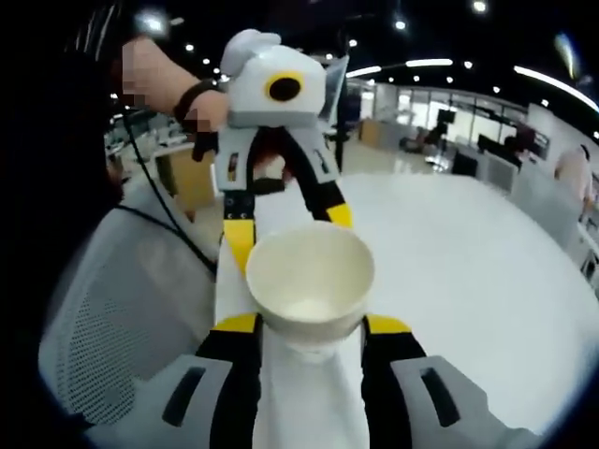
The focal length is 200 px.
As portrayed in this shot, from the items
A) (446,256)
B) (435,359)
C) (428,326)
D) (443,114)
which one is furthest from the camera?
(443,114)

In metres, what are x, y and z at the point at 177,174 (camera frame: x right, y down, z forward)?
(-1.315, -0.532, 1.625)

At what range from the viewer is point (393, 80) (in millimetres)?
4257

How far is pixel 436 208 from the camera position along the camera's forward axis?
18.83 inches

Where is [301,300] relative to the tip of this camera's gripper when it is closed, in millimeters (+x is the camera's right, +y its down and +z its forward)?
(-16, -5, 2)

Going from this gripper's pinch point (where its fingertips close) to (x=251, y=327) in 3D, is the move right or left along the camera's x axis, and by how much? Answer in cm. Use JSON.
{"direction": "left", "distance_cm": 4.0}

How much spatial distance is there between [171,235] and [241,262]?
0.588ft

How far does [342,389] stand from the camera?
0.148 m

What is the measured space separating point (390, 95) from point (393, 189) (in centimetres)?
562.7

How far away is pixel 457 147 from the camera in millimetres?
3397

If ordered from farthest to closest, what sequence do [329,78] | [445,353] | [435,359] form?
[329,78] → [445,353] → [435,359]

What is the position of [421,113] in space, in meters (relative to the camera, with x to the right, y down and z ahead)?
(3.048, -3.077, 4.080)

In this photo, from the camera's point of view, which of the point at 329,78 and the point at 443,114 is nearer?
the point at 329,78

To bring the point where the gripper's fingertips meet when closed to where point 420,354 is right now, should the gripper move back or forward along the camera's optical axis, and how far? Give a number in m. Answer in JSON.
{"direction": "back", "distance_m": 0.067}

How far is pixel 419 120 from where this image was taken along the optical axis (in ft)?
13.721

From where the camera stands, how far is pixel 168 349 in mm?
143

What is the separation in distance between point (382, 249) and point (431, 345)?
19.0 centimetres

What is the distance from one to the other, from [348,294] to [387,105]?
19.855ft

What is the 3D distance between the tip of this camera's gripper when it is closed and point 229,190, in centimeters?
10.5

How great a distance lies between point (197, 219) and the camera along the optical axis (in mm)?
1798

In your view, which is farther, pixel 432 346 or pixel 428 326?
pixel 428 326

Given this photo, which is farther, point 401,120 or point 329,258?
point 401,120

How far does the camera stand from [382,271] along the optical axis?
0.290 metres

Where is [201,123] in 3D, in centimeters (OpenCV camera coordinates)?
(-11.3, -11.0, 16.7)

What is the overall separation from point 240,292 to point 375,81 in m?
6.364

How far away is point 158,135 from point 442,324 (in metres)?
6.966

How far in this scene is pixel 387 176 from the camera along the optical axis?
26.14 inches
